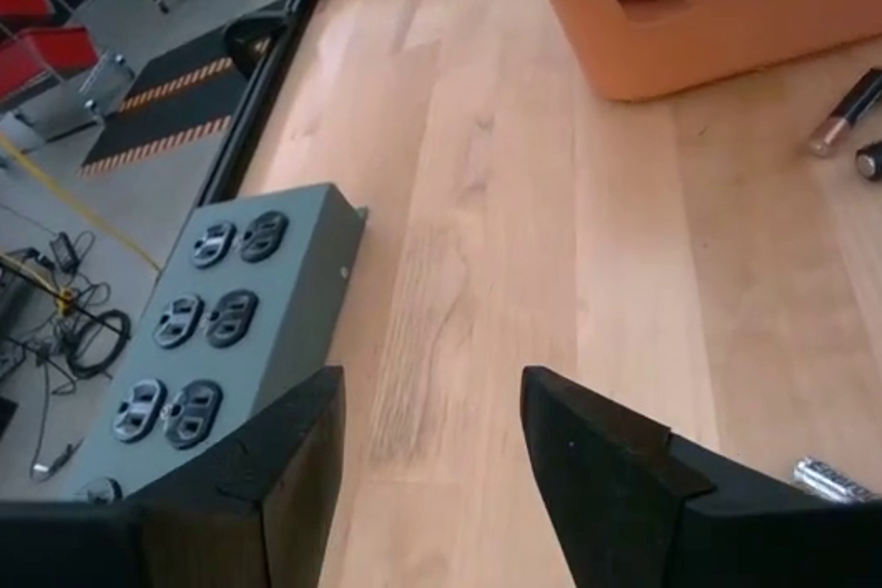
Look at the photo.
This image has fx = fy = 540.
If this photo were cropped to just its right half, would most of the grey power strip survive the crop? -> no
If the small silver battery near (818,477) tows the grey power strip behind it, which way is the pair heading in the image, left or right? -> right
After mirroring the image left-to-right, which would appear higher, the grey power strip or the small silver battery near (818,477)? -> the grey power strip
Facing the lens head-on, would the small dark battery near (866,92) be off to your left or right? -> left
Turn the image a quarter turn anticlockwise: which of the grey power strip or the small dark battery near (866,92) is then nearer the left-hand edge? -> the small dark battery
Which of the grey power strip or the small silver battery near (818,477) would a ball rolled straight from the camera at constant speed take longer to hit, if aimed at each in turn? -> the grey power strip
